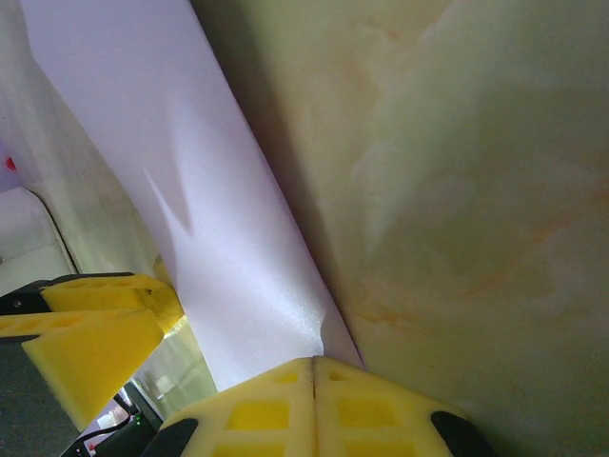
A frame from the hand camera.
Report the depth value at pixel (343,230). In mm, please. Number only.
68
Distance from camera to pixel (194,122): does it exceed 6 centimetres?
yes
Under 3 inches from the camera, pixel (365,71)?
yes
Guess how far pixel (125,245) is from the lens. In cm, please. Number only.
20.4
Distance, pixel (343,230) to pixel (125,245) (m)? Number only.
0.174
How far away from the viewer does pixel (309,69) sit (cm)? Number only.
5.9
